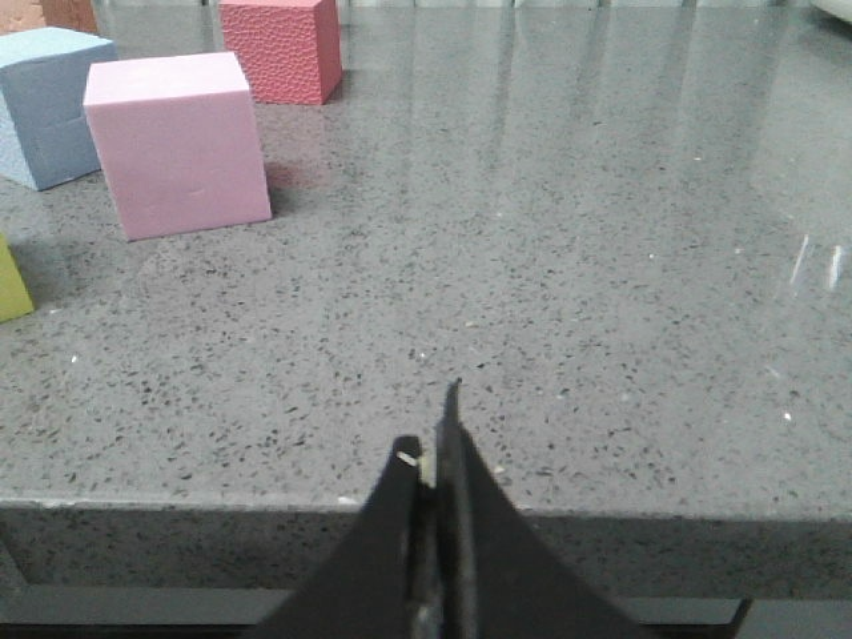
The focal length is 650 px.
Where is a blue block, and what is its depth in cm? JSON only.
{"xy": [48, 107], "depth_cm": 31.7}
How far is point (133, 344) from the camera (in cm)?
22.6
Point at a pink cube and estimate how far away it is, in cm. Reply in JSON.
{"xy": [180, 141], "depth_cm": 26.8}
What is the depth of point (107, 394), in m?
0.21
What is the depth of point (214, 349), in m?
0.22
